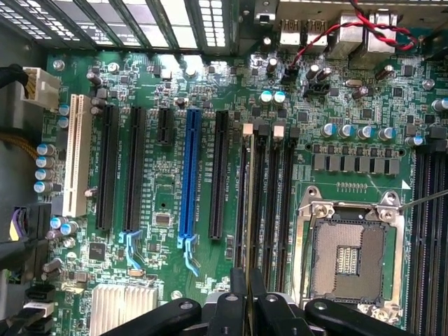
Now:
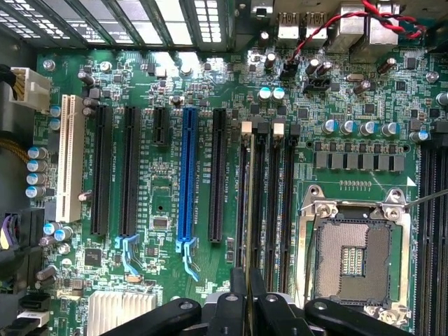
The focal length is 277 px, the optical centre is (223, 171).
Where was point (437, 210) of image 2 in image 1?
[430, 212]
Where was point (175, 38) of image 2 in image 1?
[180, 42]
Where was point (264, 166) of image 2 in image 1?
[264, 167]
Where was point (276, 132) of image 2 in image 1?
[276, 134]
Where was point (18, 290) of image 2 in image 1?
[25, 281]
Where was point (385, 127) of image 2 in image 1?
[381, 131]
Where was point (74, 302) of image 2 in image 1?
[78, 294]
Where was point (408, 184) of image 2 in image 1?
[403, 187]
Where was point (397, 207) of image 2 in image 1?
[391, 209]
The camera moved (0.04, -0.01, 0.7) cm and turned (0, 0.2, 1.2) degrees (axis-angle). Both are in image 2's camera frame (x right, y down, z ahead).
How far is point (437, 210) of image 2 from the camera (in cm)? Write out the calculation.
In image 1: (430, 212)
Lens distortion: small
Without the rotation = (430, 212) rotated by (0, -0.2, -1.2) degrees = (429, 208)
Parallax in x = 429 - 437 = -8 px, too small to triangulate
Estimated depth ≈ 18.7 cm
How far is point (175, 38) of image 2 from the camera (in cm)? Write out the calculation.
In image 1: (180, 42)
Lens distortion: small
Without the rotation = (180, 42) rotated by (0, -0.2, -1.2) degrees = (176, 43)
Parallax in y = 43 - 38 = 5 px, too small to triangulate
Estimated depth ≈ 18.3 cm
